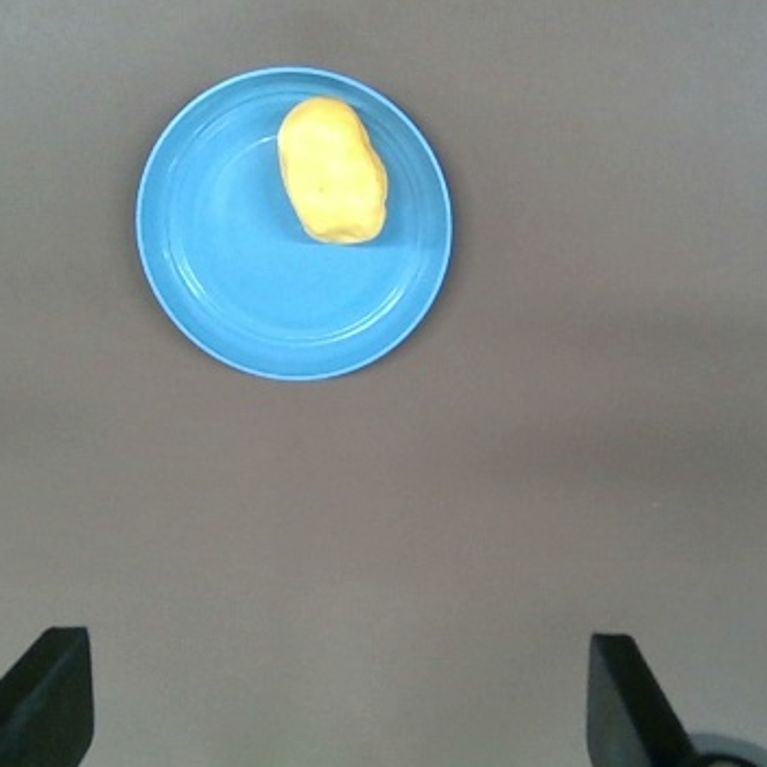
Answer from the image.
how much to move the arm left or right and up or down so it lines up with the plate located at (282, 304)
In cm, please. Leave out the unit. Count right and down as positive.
(-6.5, -3.8)
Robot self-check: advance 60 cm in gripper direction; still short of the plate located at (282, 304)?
no
